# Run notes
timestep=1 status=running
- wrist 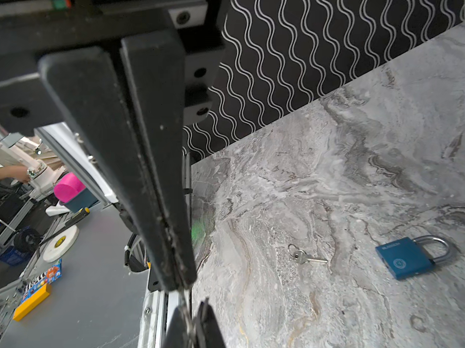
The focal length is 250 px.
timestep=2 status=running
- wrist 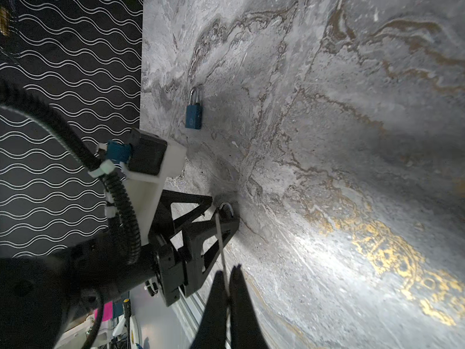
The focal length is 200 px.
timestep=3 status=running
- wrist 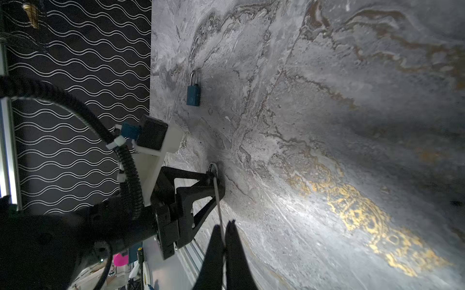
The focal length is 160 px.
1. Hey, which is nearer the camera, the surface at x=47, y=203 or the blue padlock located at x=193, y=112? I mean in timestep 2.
The blue padlock located at x=193, y=112.
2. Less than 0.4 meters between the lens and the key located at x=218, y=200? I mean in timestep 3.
Yes.
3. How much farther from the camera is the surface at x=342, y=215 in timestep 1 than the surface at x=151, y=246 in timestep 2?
0.207 meters.
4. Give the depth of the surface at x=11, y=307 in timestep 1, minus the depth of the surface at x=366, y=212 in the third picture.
0.434 meters.
